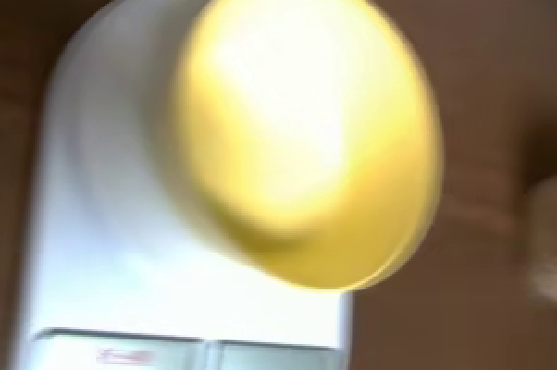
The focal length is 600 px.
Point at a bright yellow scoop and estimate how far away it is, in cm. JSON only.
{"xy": [302, 121], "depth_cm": 26.5}
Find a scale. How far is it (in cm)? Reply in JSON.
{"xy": [180, 367], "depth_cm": 25.1}
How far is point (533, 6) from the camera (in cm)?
44.9
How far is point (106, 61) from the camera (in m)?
0.231
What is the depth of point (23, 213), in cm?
24.3
